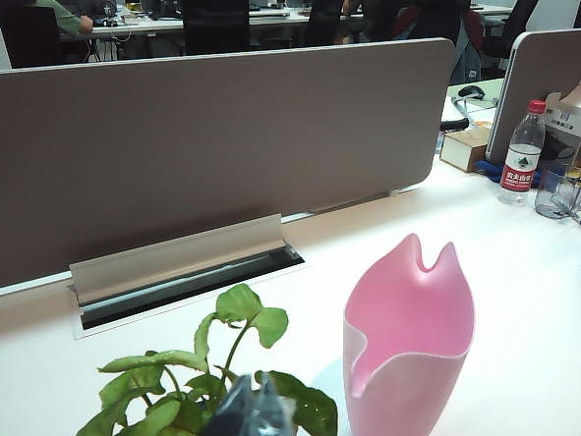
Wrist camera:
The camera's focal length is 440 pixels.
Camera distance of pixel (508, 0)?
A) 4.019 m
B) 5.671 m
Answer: A) 4.019 m
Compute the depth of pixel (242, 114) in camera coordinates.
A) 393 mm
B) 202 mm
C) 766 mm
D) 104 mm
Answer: C) 766 mm
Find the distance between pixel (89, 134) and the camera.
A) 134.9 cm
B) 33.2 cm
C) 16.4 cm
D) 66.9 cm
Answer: D) 66.9 cm
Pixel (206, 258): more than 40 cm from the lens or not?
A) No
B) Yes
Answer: B) Yes
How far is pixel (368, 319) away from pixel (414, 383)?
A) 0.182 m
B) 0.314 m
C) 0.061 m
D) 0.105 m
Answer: D) 0.105 m
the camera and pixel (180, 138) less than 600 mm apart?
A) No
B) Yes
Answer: A) No
